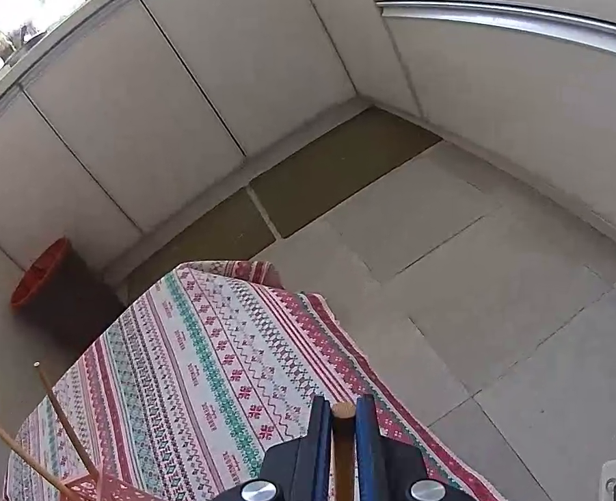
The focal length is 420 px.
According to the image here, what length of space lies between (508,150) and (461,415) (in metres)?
0.48

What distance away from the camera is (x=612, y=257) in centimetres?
57.5

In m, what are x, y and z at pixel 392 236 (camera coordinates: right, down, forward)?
(0.173, -0.031, 0.864)

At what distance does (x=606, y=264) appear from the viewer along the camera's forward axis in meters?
0.57

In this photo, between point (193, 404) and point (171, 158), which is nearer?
point (193, 404)

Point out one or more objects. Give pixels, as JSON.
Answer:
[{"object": "red bin", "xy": [44, 273]}]

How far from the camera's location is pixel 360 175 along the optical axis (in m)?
1.08

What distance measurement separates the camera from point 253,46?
1100 mm

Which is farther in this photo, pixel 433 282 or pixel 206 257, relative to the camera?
pixel 206 257

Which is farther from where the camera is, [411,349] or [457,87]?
[457,87]

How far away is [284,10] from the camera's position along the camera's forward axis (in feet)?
3.51

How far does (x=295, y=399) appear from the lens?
37.3 centimetres

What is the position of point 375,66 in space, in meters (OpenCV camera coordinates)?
(0.164, -0.481, 1.008)

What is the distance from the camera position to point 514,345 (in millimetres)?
567

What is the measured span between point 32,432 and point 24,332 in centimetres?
55.6

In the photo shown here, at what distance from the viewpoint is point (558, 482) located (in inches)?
15.63

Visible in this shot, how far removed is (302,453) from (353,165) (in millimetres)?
1087

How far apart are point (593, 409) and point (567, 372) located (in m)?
0.07
